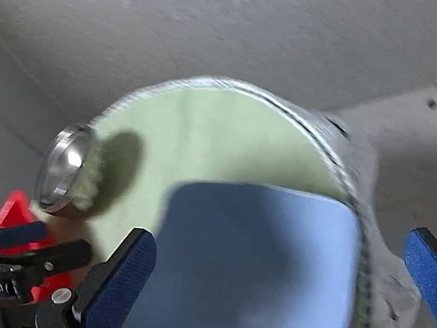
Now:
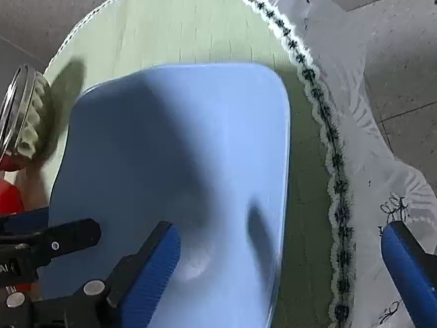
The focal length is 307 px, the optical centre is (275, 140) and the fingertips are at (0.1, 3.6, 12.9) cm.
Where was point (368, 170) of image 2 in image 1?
[378, 260]
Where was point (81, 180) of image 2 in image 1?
[177, 254]
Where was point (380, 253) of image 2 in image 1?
[386, 309]
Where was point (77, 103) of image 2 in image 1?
[177, 190]
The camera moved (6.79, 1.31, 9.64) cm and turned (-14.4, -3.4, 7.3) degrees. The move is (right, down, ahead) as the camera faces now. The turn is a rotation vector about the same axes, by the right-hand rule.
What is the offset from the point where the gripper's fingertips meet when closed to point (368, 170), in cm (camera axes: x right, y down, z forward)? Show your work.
Same point in image 1: (378, 260)
Lens distortion: too large to triangulate
Depth by eye ≈ 16.1 cm
Right of the camera ≈ 5.0 cm
Down from the camera ≈ 1.7 cm
From the fingertips = (right, down, depth) − fingertips = (5.0, 1.7, 16.1) − (0.1, 3.6, 12.9) = (4.9, -1.9, 3.2) cm
Is that point where the fingertips would close? no
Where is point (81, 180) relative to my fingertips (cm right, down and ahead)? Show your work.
Same point in image 1: (177, 254)
Lens distortion: too large to triangulate
Depth by eye ≈ 18.7 cm
Right of the camera ≈ -13.9 cm
Down from the camera ≈ 2.9 cm
From the fingertips = (right, down, depth) − fingertips = (-13.9, 2.9, 18.7) − (0.1, 3.6, 12.9) = (-14.0, -0.7, 5.8) cm
Is that point where the fingertips would close? no
